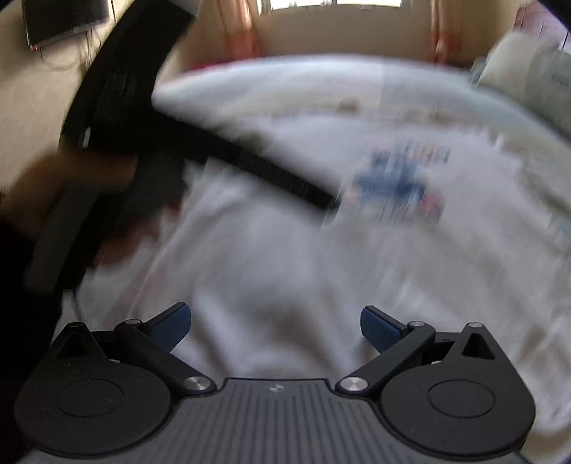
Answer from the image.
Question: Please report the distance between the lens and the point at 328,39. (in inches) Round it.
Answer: 75 inches.

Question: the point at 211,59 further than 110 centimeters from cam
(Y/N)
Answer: Y.

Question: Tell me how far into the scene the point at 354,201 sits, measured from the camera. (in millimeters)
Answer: 262 millimeters.

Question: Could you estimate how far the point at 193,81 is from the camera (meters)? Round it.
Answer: 1.09 meters.

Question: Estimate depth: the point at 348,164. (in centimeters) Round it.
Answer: 32 centimeters.

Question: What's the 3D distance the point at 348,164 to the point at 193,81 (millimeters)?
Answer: 1160 millimeters.

